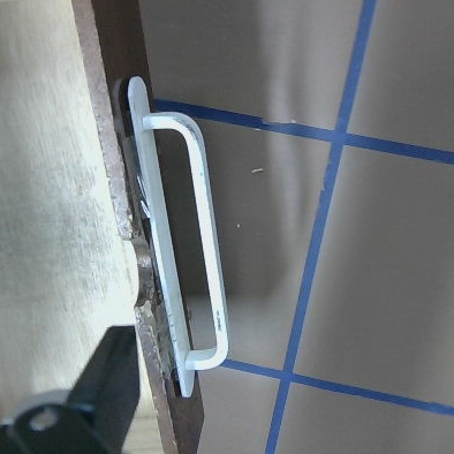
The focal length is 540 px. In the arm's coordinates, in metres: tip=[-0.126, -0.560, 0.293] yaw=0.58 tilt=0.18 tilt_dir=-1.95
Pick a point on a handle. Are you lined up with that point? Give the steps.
Handle: pixel (190, 360)
Going straight down, the gripper lands at: (334, 141)
Error right in the image ≈ -0.083 m
Error up in the image ≈ -0.114 m
Image right, in the arm's axes = (cos(yaw), sin(yaw)) = (cos(0.58), sin(0.58)) = (0.836, 0.548)
Image up, in the arm's axes = (-sin(yaw), cos(yaw)) = (-0.548, 0.836)
Move = error right × image right + error up × image up = -0.083 × (0.836, 0.548) + (-0.114) × (-0.548, 0.836) = (-0.007, -0.141) m
Goal = tip + move = (-0.126, -0.560) + (-0.007, -0.141) = (-0.133, -0.701) m
Length of the move = √((-0.007)² + (-0.141)²) = 0.141 m
Lined up (within 0.02 m)? 0.141 ≥ 0.02, so no
